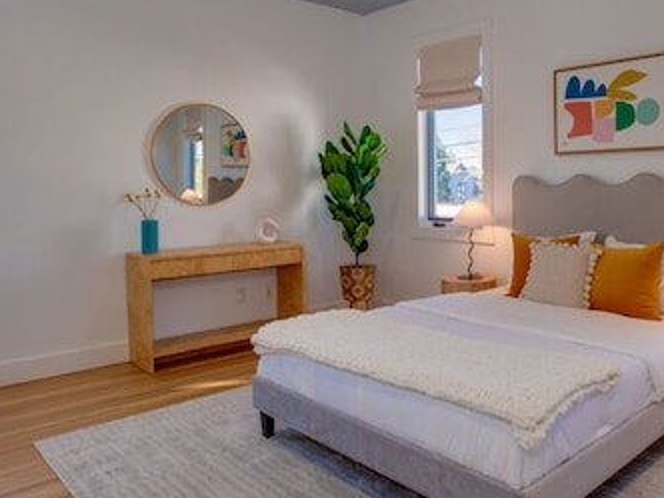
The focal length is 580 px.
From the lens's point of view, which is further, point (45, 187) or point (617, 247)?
point (45, 187)

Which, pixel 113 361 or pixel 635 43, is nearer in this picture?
pixel 635 43

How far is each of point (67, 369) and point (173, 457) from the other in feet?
5.96

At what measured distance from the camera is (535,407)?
187 centimetres

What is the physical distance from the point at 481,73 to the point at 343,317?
2.55 m

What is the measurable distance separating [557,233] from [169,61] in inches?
128

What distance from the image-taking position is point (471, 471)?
6.62ft

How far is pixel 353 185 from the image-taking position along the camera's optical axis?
5343mm

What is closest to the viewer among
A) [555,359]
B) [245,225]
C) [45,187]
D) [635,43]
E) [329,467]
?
[555,359]

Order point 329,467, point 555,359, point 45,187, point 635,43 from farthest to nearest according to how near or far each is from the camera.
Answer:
point 45,187 → point 635,43 → point 329,467 → point 555,359

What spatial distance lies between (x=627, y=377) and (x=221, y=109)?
390cm

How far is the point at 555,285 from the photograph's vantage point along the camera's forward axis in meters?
3.38

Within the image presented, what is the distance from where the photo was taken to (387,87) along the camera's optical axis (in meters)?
5.58

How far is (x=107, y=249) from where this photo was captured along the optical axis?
4.65m

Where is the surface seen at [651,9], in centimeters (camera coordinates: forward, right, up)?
(342, 209, 158)

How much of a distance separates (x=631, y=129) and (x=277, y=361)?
8.78 ft

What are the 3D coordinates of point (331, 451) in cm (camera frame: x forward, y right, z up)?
(299, 2, -98)

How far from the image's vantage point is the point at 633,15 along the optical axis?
352 centimetres

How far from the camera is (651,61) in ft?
11.2

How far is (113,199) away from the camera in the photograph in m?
4.64

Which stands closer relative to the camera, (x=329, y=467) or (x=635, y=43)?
(x=329, y=467)

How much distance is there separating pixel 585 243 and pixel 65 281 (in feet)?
11.7

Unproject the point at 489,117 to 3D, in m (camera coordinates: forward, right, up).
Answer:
(4.55, 1.28, 1.08)
